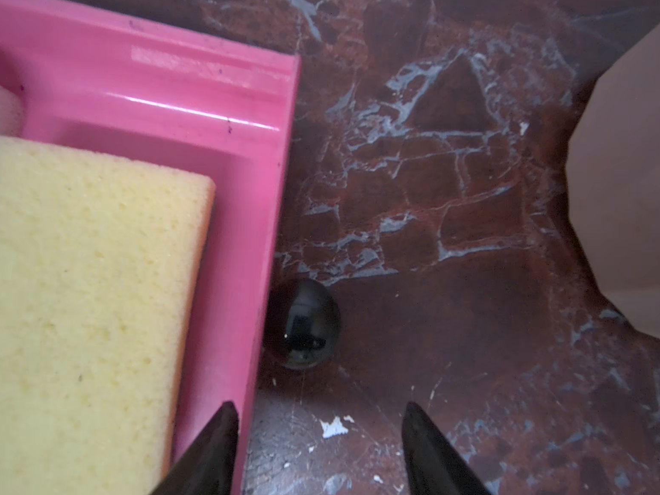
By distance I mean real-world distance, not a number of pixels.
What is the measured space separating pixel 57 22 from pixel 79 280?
80 mm

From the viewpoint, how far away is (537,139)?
154 mm

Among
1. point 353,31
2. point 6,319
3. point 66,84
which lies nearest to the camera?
point 6,319

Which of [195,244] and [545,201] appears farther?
[545,201]

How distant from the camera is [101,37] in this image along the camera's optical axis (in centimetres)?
9.6

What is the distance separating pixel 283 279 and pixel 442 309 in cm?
7.8

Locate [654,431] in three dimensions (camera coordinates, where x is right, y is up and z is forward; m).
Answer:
(0.162, -0.086, 0.151)

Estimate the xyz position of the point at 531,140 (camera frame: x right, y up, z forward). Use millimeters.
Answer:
(103, 51, 153)

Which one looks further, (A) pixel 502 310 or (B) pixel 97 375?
(A) pixel 502 310

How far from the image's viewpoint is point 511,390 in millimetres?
142

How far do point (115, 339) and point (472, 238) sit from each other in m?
0.155

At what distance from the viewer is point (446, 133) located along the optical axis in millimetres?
147

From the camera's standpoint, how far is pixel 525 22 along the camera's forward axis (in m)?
0.157

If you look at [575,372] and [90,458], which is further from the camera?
[575,372]

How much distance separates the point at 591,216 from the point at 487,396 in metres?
0.090

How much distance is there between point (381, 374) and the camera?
0.442ft

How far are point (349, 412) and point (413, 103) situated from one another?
0.142 metres

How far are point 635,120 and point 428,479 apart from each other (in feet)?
0.470

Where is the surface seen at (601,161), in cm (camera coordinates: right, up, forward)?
(11.6, 3.4, 12.9)

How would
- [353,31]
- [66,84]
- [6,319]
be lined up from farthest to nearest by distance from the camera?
[353,31], [66,84], [6,319]

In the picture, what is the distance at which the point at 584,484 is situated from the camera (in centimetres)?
14.4

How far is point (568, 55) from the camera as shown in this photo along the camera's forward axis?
15.9 centimetres

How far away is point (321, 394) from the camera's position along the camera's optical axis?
0.428ft
